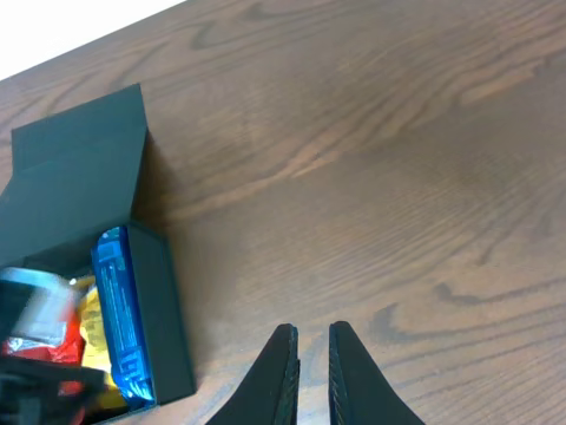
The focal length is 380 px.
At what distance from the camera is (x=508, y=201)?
0.403 meters

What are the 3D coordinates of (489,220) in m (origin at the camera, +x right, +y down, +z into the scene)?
(0.226, 0.008, 0.402)

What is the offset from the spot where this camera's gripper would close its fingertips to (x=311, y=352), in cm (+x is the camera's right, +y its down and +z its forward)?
(2.5, 11.2, 30.4)

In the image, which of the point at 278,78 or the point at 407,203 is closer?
the point at 407,203

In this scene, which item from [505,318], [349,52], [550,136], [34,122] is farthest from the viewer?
[34,122]

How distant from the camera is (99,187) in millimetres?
457

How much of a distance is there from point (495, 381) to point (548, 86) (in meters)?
0.343

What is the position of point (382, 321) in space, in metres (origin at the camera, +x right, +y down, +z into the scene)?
(0.104, 0.114, 0.394)

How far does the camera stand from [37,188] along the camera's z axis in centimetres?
50.4

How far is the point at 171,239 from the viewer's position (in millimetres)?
472

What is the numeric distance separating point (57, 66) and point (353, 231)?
519 millimetres

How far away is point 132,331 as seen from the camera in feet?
1.188

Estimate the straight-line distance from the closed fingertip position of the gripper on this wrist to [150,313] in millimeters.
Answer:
319

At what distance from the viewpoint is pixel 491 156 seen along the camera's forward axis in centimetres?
42.2

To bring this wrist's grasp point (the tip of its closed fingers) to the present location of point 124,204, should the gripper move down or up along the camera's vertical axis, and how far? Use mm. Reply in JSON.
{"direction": "up", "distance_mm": 42}

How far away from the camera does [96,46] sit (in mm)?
599

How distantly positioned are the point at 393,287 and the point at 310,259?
9.5 centimetres

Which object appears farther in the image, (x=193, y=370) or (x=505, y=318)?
(x=193, y=370)

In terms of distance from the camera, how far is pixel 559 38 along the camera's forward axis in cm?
44.9

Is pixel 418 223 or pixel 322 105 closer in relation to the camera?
pixel 418 223

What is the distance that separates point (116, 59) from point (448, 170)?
1.635 feet

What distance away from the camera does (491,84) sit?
0.449 m

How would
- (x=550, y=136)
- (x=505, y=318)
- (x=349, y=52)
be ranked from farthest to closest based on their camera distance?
(x=349, y=52) → (x=550, y=136) → (x=505, y=318)

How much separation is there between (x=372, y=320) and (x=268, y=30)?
1.363ft

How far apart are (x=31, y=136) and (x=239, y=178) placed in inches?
12.85

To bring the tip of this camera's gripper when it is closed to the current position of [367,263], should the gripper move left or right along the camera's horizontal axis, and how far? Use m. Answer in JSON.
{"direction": "right", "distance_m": 0.087}

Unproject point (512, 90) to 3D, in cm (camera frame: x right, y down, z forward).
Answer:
(27.7, -14.7, 44.1)
